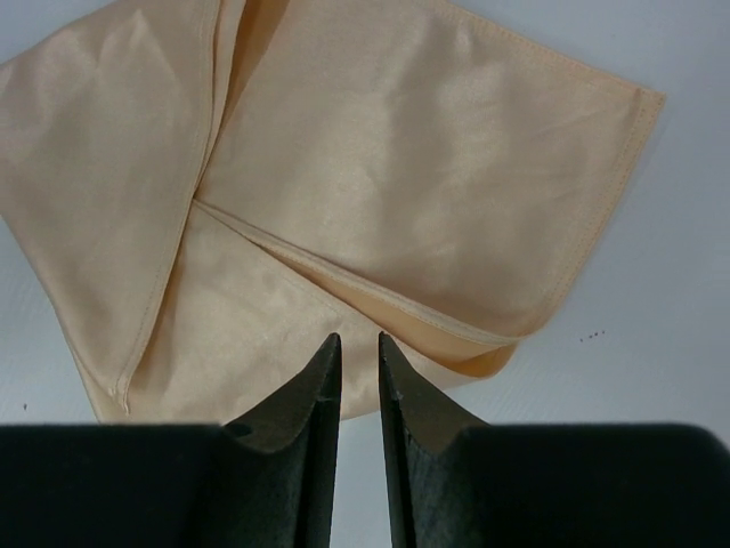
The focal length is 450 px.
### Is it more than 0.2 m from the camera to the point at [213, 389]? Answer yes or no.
yes

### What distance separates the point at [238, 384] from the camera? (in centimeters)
26.2 cm

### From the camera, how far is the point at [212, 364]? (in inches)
10.2 in

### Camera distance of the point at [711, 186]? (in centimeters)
22.4 cm

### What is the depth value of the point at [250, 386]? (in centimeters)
26.1 cm

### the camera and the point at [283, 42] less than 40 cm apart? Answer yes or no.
yes

